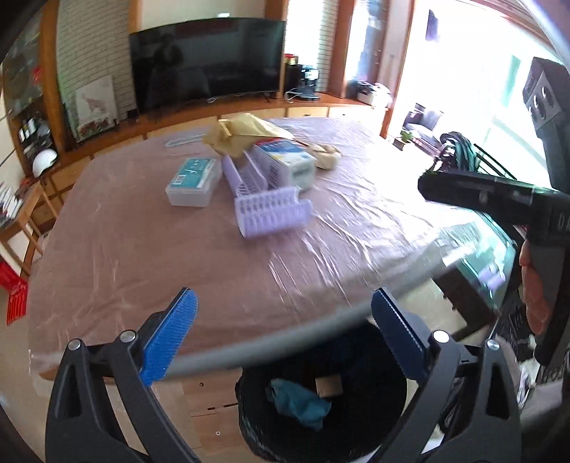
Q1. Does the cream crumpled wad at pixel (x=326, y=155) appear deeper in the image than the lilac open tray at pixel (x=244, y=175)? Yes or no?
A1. yes

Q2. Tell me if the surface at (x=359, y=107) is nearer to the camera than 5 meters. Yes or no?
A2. yes

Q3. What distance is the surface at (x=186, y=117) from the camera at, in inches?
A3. 52.8 inches

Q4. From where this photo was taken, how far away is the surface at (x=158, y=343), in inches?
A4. 2.5 inches

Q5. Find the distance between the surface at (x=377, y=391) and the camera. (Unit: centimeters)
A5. 24.9 centimeters

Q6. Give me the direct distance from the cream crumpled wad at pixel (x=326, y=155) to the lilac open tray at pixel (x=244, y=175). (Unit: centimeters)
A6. 13.6 centimeters

